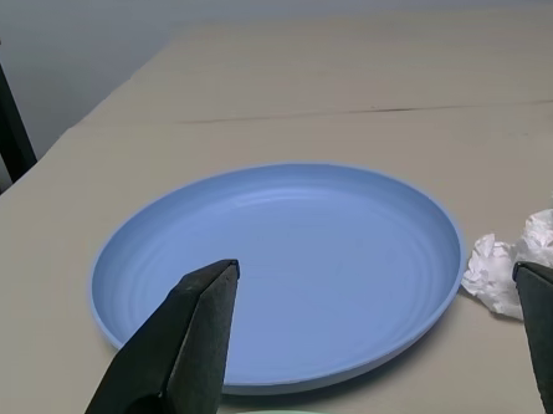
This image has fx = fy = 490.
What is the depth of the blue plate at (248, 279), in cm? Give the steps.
Real size ≈ 18.2 cm
Endpoints: (91, 279), (460, 279)
Size in pixels = 460 - 91 = 369 px
Depth = focal length · real size / size in pixels = 490 · 18.2 / 369 = 24.2 cm
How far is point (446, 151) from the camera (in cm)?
41.2
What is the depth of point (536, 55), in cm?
66.3
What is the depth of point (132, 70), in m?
1.435
